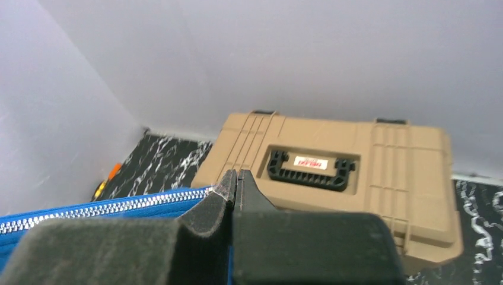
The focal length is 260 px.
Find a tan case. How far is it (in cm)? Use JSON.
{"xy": [356, 178], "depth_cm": 41.7}
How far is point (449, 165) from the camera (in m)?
0.40
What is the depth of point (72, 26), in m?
0.70
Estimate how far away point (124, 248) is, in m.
0.03
